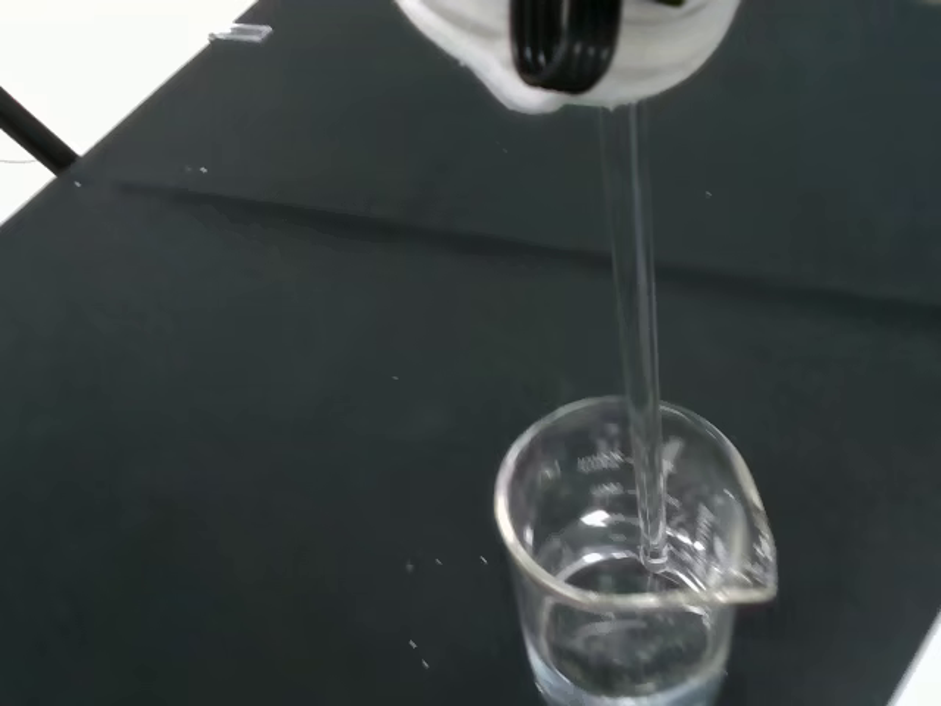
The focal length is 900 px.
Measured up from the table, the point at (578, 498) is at 5.1 centimetres.
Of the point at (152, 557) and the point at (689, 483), the point at (689, 483) is higher.
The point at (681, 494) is 6.0 centimetres above the table.
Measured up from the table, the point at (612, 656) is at 6.0 centimetres.
